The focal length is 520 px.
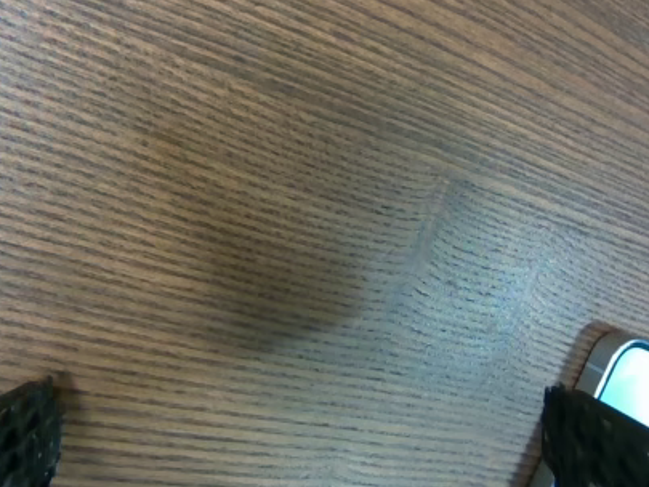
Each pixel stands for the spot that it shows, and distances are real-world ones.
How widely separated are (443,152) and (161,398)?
0.269 ft

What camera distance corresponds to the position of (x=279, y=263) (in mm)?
111

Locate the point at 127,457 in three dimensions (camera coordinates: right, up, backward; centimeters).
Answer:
(-4.1, -4.4, -10.7)

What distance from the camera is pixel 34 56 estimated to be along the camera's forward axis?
86 mm

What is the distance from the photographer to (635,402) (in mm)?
153

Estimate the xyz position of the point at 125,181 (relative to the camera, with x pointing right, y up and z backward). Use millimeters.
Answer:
(-37, 12, -96)

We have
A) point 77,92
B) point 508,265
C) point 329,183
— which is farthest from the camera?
point 508,265

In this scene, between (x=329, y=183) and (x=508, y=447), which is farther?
(x=508, y=447)

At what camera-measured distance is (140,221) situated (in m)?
0.098

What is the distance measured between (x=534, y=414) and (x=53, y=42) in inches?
5.85

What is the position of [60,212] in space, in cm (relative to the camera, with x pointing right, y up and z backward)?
(-4.8, 0.6, -9.3)

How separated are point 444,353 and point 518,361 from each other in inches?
0.98

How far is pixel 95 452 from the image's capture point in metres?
0.104

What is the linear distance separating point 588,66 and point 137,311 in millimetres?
123

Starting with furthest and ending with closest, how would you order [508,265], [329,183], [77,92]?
[508,265]
[329,183]
[77,92]

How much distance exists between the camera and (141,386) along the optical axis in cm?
10.5

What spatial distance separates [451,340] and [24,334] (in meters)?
0.095

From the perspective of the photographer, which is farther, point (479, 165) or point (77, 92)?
point (479, 165)

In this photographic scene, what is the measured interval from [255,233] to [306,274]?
0.015m

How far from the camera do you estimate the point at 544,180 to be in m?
0.134

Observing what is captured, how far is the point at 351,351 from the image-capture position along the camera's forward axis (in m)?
0.122

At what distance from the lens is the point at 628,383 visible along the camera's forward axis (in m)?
0.150

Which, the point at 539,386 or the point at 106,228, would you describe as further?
the point at 539,386
